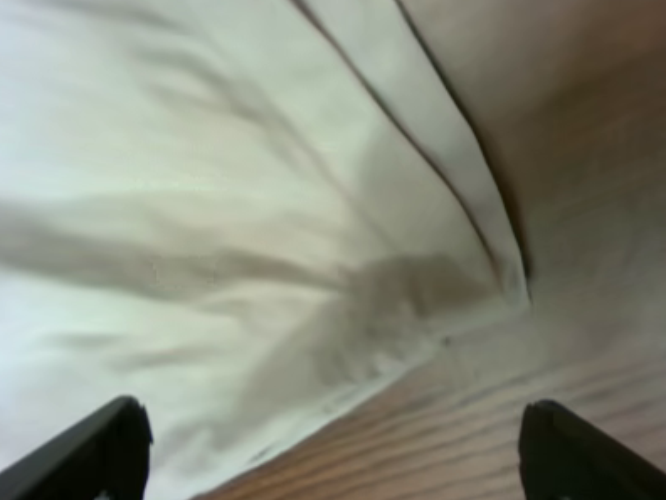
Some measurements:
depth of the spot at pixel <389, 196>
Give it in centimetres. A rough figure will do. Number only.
19
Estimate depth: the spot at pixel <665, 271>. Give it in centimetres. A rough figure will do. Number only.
17
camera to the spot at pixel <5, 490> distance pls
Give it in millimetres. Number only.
63
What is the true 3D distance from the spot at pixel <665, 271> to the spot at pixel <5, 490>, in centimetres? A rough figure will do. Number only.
18
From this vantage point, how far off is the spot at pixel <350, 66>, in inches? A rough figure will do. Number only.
7
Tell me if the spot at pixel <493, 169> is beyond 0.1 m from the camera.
yes
